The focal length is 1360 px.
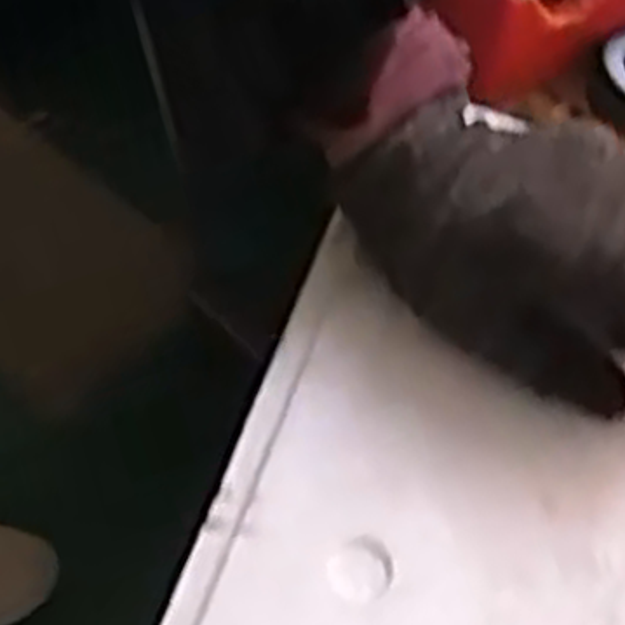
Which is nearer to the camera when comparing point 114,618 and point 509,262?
point 509,262

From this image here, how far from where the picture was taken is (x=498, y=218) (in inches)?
17.14

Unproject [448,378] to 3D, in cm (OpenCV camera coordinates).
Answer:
(4.7, 2.3, 46.8)

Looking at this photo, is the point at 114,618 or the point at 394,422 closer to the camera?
the point at 394,422

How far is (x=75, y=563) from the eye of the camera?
1363 millimetres

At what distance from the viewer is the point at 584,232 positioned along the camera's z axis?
1.420 ft

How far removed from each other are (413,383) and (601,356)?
63mm

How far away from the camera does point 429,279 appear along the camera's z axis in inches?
17.99

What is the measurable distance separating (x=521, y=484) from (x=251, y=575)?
9.4 cm

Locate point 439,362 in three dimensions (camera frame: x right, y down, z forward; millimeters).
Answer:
(44, 17, 471)

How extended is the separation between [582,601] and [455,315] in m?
0.101

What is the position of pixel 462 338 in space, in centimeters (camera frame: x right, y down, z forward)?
(5.1, 0.9, 46.2)

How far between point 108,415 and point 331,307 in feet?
3.212

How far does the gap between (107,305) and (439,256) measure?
1036 millimetres

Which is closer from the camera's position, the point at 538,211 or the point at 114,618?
the point at 538,211

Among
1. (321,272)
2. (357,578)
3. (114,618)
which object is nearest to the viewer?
(357,578)

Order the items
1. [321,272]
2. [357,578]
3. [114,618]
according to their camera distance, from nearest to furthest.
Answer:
1. [357,578]
2. [321,272]
3. [114,618]

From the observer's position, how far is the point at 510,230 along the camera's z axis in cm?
43.2

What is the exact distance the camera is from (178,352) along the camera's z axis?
1.427 metres

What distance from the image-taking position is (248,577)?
424mm

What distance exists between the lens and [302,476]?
17.47 inches

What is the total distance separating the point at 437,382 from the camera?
468 millimetres
